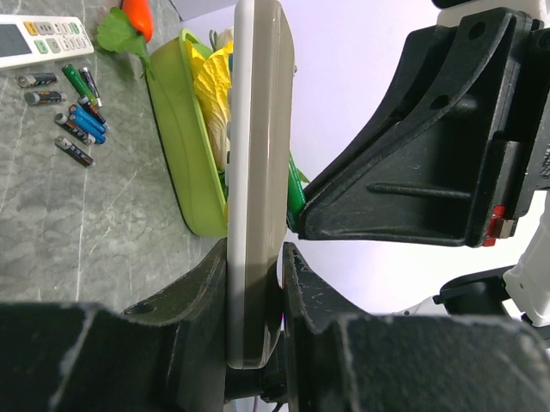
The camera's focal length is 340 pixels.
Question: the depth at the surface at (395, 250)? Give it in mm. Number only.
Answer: 754

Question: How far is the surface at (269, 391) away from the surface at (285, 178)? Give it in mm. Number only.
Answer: 416

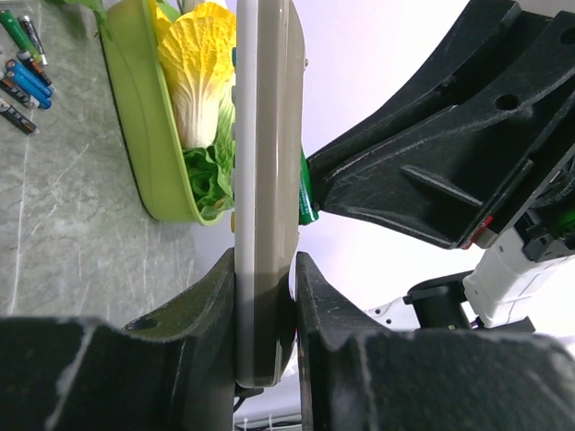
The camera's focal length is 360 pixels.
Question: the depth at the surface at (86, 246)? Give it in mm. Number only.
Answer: 362

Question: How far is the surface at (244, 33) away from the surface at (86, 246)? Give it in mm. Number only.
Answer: 332

